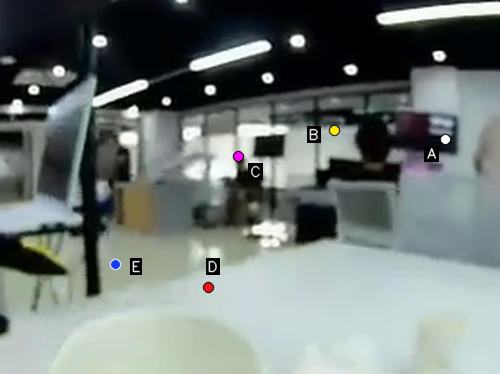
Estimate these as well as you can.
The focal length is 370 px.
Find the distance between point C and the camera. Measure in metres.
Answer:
6.14m
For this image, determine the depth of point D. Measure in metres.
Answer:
0.71m
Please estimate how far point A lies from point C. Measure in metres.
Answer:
3.84m
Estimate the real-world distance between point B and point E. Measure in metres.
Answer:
4.16m
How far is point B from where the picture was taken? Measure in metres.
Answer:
6.13m
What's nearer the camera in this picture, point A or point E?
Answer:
point A
